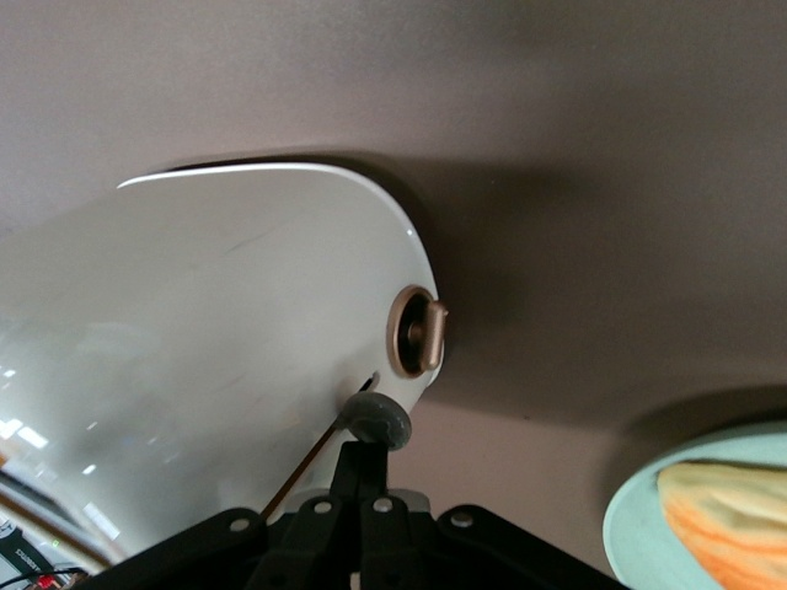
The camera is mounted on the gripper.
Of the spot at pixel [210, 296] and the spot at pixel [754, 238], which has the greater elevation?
The spot at pixel [210, 296] is higher.
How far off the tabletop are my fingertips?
The tips are 103 mm up.
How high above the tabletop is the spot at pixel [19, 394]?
Its height is 156 mm.
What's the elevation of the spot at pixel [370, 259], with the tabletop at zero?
Its height is 49 mm.
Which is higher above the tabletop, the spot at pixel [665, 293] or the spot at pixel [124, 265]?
The spot at pixel [124, 265] is higher.
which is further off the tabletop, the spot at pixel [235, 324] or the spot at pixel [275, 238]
It's the spot at pixel [235, 324].
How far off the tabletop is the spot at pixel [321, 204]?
Its height is 44 mm.
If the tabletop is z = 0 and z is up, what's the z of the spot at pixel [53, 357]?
Its height is 146 mm.
